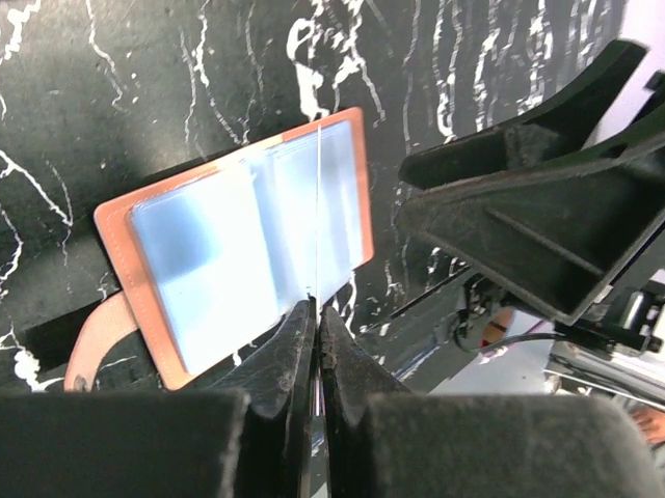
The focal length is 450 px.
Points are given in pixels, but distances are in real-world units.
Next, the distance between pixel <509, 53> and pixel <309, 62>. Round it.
About 23cm apart.
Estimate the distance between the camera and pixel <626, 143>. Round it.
I'd say 15cm.
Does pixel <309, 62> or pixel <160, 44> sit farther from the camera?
Pixel <309, 62> is deeper.
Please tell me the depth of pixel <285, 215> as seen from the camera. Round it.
It's about 24cm away.
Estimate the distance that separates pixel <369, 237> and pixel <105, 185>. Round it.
About 17cm apart.
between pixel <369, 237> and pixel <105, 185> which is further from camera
Pixel <369, 237> sits farther back.
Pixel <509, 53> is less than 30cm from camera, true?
No.
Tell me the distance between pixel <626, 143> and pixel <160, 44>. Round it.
Somewhere around 18cm.
